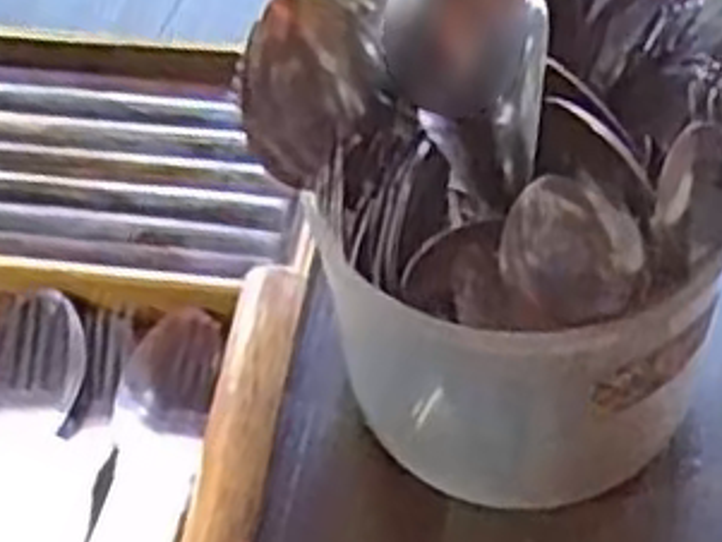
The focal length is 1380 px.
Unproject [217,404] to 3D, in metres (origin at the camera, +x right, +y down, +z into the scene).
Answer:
(-0.052, 0.048, 0.505)

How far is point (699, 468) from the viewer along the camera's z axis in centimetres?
50.8

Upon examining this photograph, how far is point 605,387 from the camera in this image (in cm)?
42.1

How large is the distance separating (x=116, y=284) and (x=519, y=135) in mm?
235

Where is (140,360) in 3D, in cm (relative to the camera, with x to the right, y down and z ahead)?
(-8.3, 3.4, 53.2)

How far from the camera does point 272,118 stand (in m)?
0.40

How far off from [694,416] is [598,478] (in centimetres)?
5.2

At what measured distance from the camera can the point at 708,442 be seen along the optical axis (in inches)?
20.16

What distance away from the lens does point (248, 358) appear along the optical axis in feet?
1.66

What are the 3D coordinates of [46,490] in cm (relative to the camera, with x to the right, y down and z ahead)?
(-11.2, 7.9, 50.5)

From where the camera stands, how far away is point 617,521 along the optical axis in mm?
501

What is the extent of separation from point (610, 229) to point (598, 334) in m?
0.04

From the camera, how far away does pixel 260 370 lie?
503 millimetres

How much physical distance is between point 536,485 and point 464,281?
13.2 centimetres

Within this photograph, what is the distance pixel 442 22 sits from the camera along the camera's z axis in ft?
1.32

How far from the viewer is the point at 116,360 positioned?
536mm
